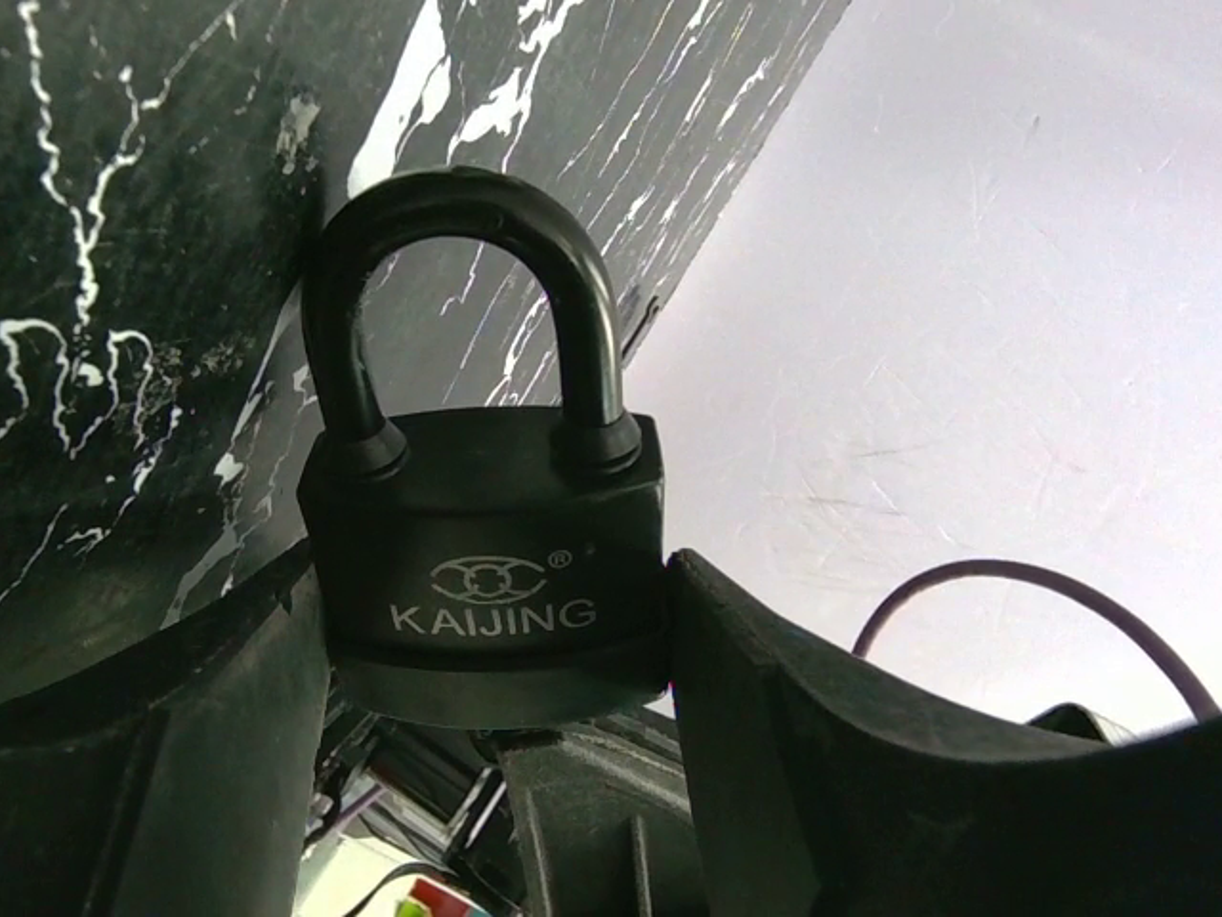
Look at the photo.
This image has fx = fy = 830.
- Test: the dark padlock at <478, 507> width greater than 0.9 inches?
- Yes.
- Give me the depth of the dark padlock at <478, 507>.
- 11.4 centimeters.
